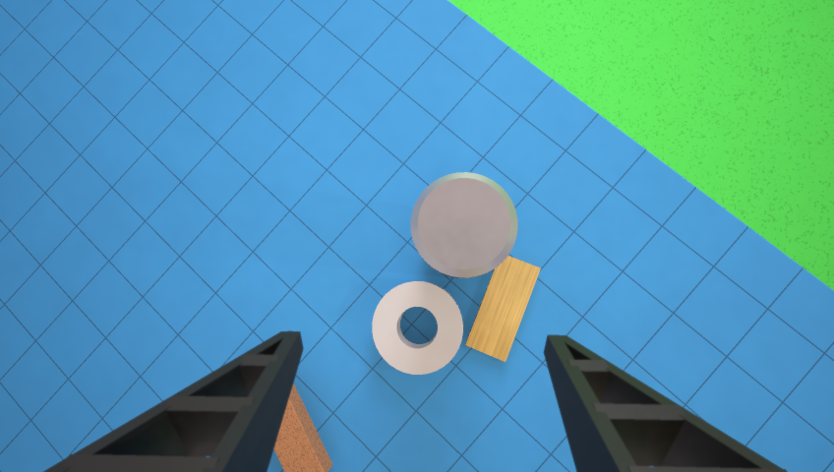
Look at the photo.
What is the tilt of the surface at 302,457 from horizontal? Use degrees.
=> 0
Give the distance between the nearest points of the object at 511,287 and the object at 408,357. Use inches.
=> 0.2
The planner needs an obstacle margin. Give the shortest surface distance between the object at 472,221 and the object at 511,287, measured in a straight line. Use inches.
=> 0.3
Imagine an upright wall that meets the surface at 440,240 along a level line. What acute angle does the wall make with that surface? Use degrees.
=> 90
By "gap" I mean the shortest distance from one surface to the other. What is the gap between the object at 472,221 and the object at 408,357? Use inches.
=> 0.4
